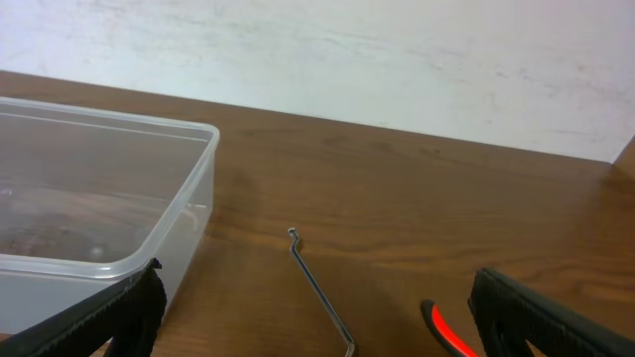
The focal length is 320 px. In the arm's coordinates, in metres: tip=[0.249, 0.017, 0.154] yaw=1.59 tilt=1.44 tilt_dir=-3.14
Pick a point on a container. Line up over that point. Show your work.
Container: at (106, 172)
Where the gripper would land: below the picture
Error right in the picture ≈ -0.213 m
Error up in the picture ≈ 0.230 m
Picture right, in the arm's axes = (cos(yaw), sin(yaw)) = (cos(1.59), sin(1.59)) = (-0.019, 1.000)
Picture up, in the arm's axes = (-sin(yaw), cos(yaw)) = (-1.000, -0.019)
Move = error right × picture right + error up × picture up = -0.213 × (-0.019, 1.000) + 0.230 × (-1.000, -0.019) = (-0.226, -0.217) m
Target = tip + move = (0.249, 0.017) + (-0.226, -0.217) = (0.023, -0.200) m
Distance to move = √((-0.226)² + (-0.217)²) = 0.313 m
Lined up before the move (within 0.02 m)? 0.313 ≥ 0.02, so no
